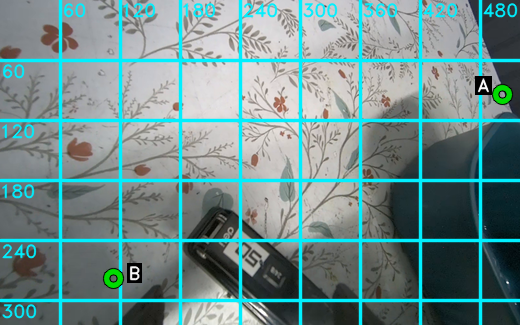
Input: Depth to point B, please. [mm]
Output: About 107 millimetres
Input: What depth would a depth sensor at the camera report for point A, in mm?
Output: About 411 millimetres
